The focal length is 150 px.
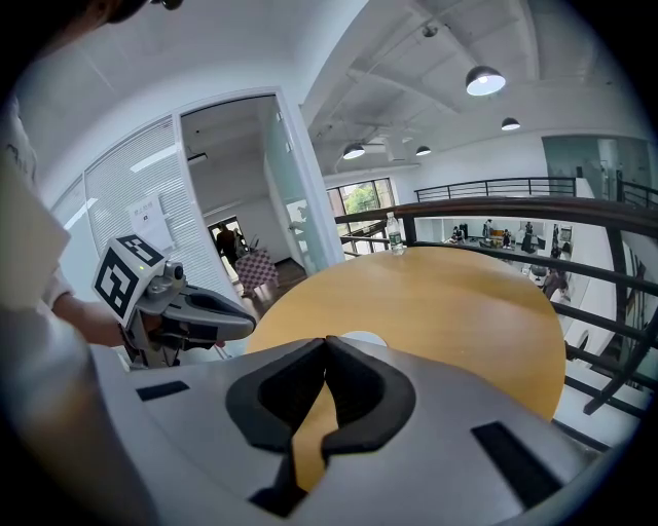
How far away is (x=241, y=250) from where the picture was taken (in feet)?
9.470

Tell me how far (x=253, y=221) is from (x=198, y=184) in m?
1.724

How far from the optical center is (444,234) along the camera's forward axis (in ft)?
15.778

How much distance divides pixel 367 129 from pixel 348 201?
8.134 feet

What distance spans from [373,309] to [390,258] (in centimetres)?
40.3

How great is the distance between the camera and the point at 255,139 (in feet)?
9.480

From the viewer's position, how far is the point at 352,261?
0.906 metres

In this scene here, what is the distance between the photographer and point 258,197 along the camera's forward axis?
3.832 m

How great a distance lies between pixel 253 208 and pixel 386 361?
4.511 meters

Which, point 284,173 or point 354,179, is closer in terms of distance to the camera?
point 284,173

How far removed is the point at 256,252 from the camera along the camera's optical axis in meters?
2.670

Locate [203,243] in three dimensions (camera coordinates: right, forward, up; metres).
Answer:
(-0.978, 1.010, 0.114)

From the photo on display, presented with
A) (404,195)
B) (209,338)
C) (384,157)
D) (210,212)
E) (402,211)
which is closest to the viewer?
(209,338)

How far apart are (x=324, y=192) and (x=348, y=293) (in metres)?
1.096

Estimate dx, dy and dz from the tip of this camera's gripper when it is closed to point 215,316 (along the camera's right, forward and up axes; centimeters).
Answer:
(-10.9, 2.6, -0.7)

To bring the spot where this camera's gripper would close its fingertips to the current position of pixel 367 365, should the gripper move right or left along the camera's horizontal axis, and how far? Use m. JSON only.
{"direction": "right", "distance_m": 0.025}

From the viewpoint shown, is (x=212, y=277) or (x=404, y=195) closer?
(x=212, y=277)

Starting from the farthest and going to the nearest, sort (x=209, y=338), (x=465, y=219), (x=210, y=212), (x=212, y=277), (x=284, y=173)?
(x=465, y=219), (x=210, y=212), (x=284, y=173), (x=212, y=277), (x=209, y=338)

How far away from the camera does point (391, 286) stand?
0.547 metres

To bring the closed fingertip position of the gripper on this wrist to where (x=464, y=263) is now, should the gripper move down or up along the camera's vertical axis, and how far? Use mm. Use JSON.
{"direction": "up", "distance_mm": 34}

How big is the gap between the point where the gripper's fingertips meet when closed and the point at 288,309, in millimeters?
551

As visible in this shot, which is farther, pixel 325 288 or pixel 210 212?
pixel 210 212

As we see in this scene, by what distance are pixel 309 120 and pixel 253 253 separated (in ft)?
7.346

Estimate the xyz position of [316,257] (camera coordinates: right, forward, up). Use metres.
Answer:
(-0.145, 1.777, 0.015)

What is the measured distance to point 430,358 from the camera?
25.0 centimetres

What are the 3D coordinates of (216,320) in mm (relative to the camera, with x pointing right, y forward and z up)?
(-112, 129, -62)

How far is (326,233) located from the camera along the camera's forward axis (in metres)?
1.447
